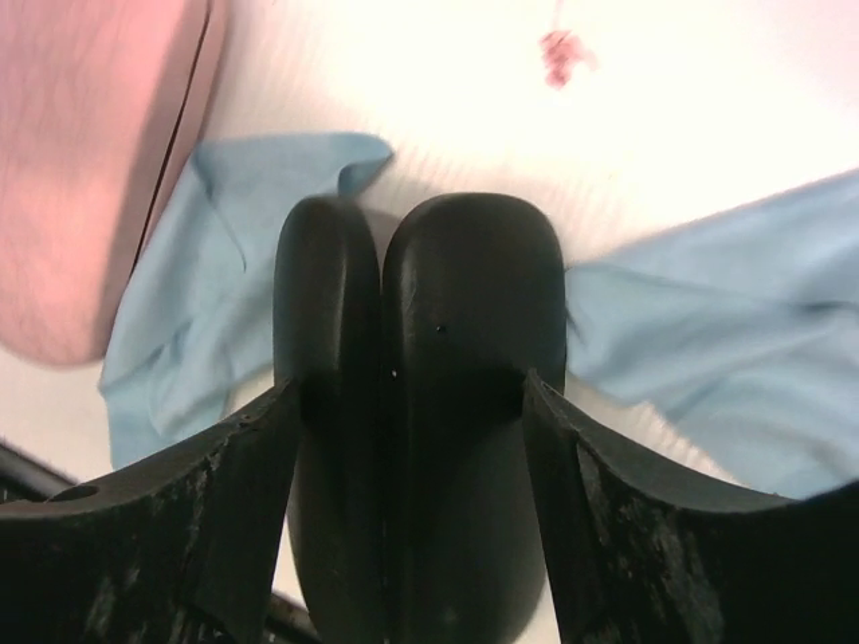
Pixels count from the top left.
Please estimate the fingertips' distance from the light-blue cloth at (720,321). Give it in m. 0.098m.
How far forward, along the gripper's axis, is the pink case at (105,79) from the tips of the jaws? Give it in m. 0.074m.
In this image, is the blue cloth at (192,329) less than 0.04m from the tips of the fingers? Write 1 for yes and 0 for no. 0
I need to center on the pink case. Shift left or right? Left.
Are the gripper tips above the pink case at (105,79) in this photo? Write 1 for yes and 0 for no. 0.
